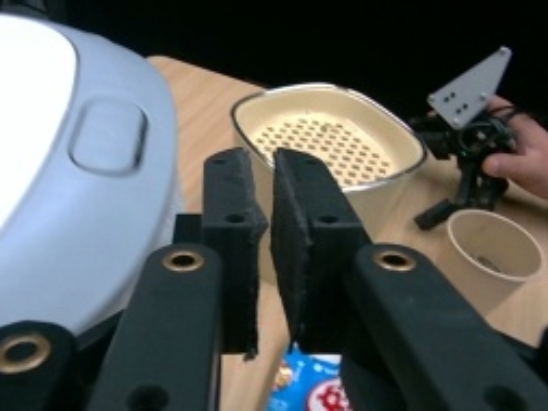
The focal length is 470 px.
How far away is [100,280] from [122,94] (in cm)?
8.3

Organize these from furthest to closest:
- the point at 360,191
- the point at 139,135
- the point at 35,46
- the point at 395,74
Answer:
the point at 395,74 > the point at 360,191 > the point at 35,46 > the point at 139,135

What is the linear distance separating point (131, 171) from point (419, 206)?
0.46 m

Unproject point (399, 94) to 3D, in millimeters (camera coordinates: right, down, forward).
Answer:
(235, -212, 915)

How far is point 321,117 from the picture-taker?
45.3 centimetres

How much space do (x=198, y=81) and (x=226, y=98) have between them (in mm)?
63

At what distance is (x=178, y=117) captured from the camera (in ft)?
2.01

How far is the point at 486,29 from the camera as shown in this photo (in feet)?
2.56

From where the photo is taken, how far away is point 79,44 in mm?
188

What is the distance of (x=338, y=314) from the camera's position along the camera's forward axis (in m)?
0.09

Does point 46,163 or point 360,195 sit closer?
point 46,163

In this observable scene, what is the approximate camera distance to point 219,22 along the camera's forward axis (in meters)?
1.06

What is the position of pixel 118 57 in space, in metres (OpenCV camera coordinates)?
(-0.065, -0.062, 0.190)

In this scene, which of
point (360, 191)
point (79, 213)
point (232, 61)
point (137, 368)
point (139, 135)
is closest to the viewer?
point (137, 368)

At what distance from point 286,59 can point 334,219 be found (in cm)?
97.7

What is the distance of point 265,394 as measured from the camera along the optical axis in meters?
0.35

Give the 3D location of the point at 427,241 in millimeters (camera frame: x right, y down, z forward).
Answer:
(158, 37, 506)

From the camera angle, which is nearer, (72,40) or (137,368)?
(137,368)

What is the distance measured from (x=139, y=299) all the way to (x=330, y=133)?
386 millimetres

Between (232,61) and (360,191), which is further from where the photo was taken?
(232,61)

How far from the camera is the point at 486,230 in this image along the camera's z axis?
1.420 feet

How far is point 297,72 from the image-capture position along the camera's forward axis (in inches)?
39.91

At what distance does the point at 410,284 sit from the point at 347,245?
1.4 centimetres
